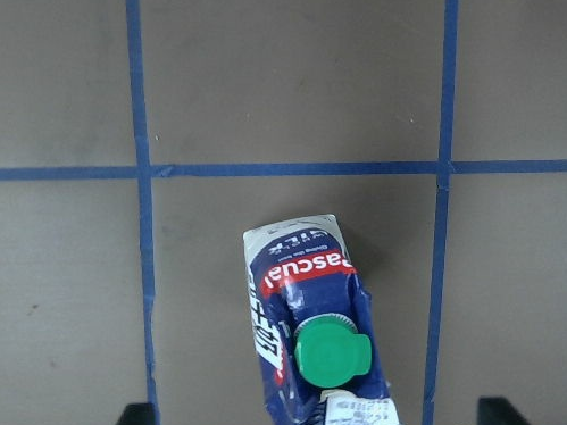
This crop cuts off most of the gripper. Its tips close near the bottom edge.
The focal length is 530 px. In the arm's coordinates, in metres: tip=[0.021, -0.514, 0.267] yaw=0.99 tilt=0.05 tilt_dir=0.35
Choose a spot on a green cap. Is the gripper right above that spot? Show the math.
Green cap: at (333, 352)
Going straight down, the gripper lands at: (293, 322)
Offset right in the image ≈ 0.018 m
Offset up in the image ≈ -0.012 m
Image right, in the arm's axes = (cos(yaw), sin(yaw)) = (cos(0.99), sin(0.99)) = (0.549, 0.836)
Image up, in the arm's axes = (-sin(yaw), cos(yaw)) = (-0.836, 0.549)
Move = offset right × image right + offset up × image up = 0.018 × (0.549, 0.836) + (-0.012) × (-0.836, 0.549) = (0.020, 0.008) m
Goal = tip + move = (0.021, -0.514) + (0.020, 0.008) = (0.041, -0.506) m
Length of the move = √(0.020² + 0.008²) = 0.022 m
Lined up (within 0.02 m)? 0.022 ≥ 0.02, so no
